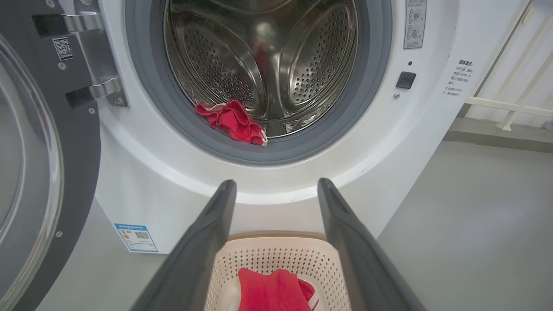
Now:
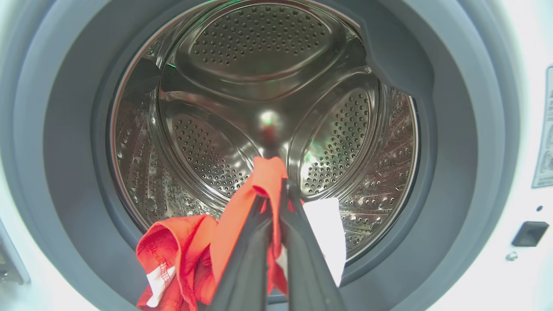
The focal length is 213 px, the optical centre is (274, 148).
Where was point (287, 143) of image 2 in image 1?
[278, 54]
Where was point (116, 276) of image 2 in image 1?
[176, 108]
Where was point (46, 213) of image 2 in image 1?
[142, 58]
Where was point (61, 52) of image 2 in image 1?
out of view
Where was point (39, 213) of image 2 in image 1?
[137, 59]
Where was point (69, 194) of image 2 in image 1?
[151, 51]
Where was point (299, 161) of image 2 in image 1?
[288, 70]
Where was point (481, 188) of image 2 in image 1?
[374, 49]
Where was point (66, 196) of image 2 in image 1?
[151, 51]
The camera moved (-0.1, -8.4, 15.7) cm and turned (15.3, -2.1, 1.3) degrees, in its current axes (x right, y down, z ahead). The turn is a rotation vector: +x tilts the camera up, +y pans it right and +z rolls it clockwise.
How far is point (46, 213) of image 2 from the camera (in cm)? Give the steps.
Same point in image 1: (142, 58)
Lens distortion: too large to triangulate
Depth by eye ≈ 14.5 cm
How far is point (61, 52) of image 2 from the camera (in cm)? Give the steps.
Same point in image 1: out of view, so can't triangulate
Depth by eye ≈ 10.7 cm
